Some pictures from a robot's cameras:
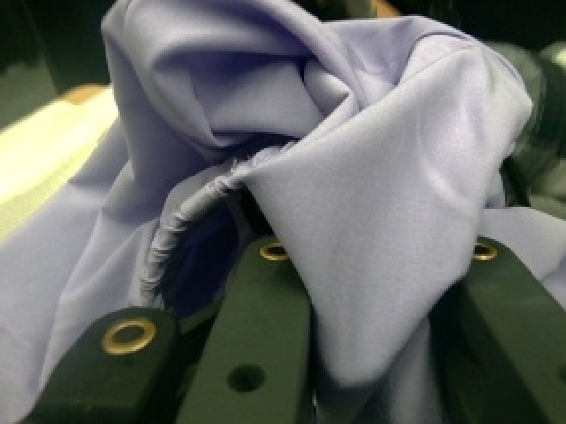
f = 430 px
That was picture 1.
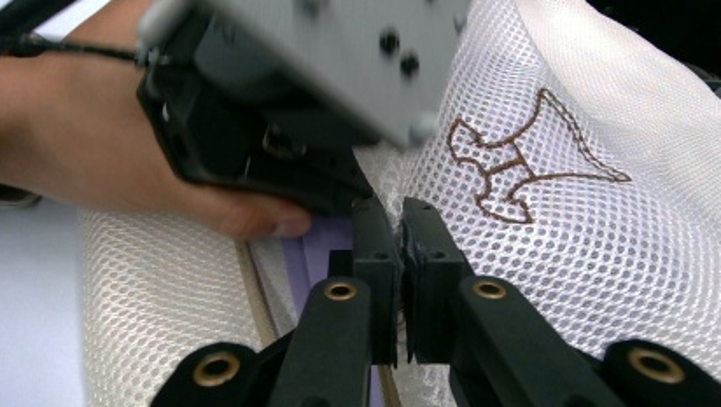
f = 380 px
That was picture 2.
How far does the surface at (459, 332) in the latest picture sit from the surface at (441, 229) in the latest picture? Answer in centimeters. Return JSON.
{"answer_cm": 2.7}
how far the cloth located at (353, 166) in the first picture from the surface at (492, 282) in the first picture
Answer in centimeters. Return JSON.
{"answer_cm": 2.9}
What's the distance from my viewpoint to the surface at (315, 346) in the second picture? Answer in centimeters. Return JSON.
{"answer_cm": 5.7}
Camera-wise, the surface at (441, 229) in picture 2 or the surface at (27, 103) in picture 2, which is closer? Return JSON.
{"answer": "surface at (441, 229) in picture 2"}
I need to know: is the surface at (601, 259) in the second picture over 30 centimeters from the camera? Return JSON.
{"answer": false}
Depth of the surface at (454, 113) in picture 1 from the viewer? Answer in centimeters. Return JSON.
{"answer_cm": 7.6}
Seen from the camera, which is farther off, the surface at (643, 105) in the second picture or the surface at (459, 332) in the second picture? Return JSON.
{"answer": "surface at (643, 105) in the second picture"}
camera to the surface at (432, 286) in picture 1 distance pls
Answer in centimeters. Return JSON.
{"answer_cm": 6.7}
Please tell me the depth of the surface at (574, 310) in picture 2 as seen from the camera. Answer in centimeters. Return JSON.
{"answer_cm": 15.2}
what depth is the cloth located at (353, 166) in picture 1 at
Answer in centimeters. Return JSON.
{"answer_cm": 7.0}
